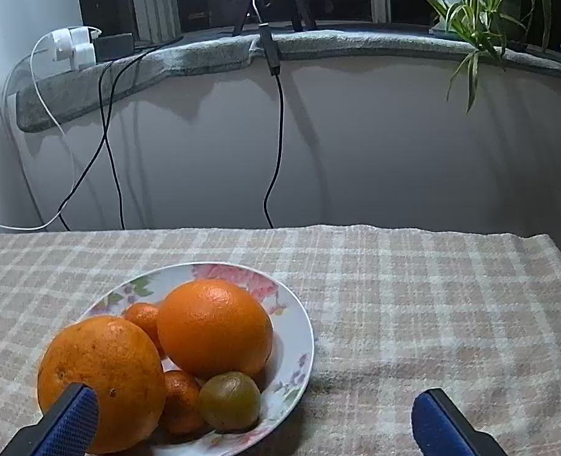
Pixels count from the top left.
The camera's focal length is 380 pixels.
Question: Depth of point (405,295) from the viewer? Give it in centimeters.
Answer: 30.3 centimeters.

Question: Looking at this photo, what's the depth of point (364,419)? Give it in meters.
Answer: Somewhere near 0.206 meters.

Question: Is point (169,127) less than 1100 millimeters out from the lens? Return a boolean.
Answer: true

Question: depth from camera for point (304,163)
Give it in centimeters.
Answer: Looks like 52.8 centimeters.

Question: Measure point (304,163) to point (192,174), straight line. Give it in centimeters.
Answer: It's about 16.8 centimeters.

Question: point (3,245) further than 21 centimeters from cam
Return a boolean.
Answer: true

